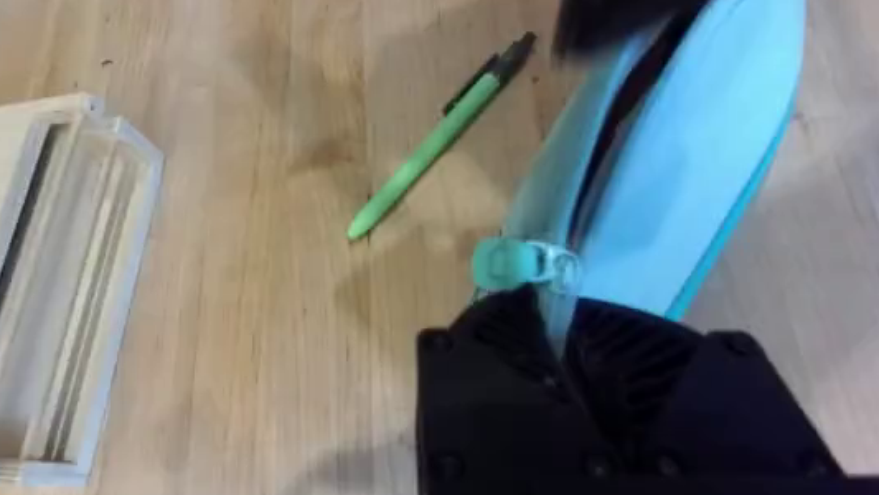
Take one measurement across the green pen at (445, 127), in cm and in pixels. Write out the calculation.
Physical size ≈ 14.7 cm
Endpoints: (348, 234), (532, 33)
Size in the image = √((532 − 348)² + (234 − 33)²) = 273 px
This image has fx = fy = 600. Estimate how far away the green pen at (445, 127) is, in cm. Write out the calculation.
Depth = focal length × physical size / size in the image = 600 × 14.7 / 273 = 32.3 cm
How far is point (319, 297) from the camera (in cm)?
30.3
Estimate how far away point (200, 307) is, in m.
0.32
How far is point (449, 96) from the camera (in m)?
0.33
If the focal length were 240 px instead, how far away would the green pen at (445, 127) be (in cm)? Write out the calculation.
Depth = focal length × physical size / size in the image = 240 × 14.7 / 273 = 12.9 cm
